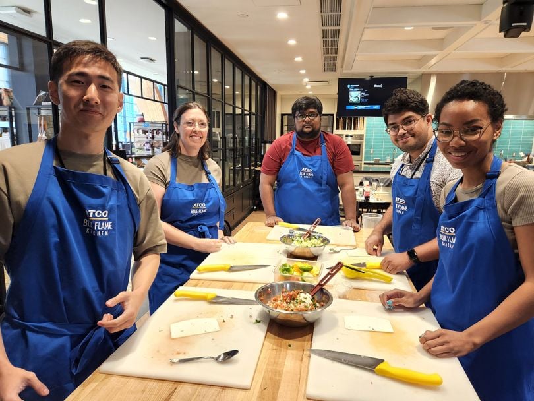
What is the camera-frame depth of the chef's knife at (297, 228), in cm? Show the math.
Edges: (279, 222), (321, 234)
Physical size parallel to the image plane ≈ 28.2 cm
Apparent size = √((321 − 279)² + (234 − 222)²) = 44 px
Focal length ≈ 340 px
Distance from the camera = focal length × physical size / apparent size = 340 × 28.2 / 44 = 217.9 cm
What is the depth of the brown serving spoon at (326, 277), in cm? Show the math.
Edges: (341, 262), (310, 295)
Physical size parallel to the image plane ≈ 15.6 cm
Apparent size = √((341 − 310)² + (295 − 262)²) = 45 px
Distance from the camera = focal length × physical size / apparent size = 340 × 15.6 / 45 = 117.9 cm
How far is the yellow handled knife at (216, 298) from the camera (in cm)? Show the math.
Edges: (174, 291), (257, 304)
Physical size parallel to the image plane ≈ 29.6 cm
Apparent size = √((257 − 174)² + (304 − 291)²) = 84 px
Distance from the camera = focal length × physical size / apparent size = 340 × 29.6 / 84 = 119.8 cm
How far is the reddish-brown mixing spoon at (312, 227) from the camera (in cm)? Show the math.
Edges: (320, 218), (304, 238)
Physical size parallel to the image plane ≈ 14.1 cm
Apparent size = √((320 − 304)² + (238 − 218)²) = 26 px
Distance from the camera = focal length × physical size / apparent size = 340 × 14.1 / 26 = 184.4 cm
